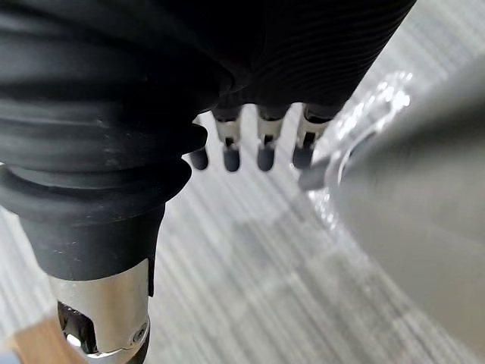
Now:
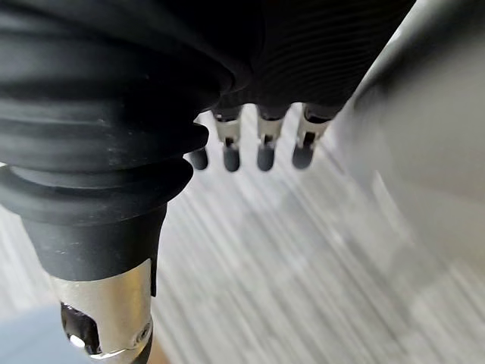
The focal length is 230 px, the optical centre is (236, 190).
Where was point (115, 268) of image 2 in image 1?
on the gripper
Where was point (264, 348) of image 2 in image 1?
out of view
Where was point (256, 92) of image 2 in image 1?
on the gripper
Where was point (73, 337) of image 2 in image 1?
on the gripper
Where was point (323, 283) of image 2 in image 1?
[297, 324]
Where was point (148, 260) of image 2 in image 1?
on the gripper
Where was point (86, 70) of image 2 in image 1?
on the gripper
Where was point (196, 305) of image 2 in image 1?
[173, 348]
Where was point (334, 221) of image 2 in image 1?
[304, 262]
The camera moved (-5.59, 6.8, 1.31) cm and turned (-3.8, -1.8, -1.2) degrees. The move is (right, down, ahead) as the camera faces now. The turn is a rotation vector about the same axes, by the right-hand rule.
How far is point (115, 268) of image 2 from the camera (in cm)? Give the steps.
In image 1: it moves with the camera, so can't triangulate
Estimated depth: about 6.7 cm
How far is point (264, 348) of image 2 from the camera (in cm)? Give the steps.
In image 1: out of view, so can't triangulate
Estimated depth: about 68.3 cm
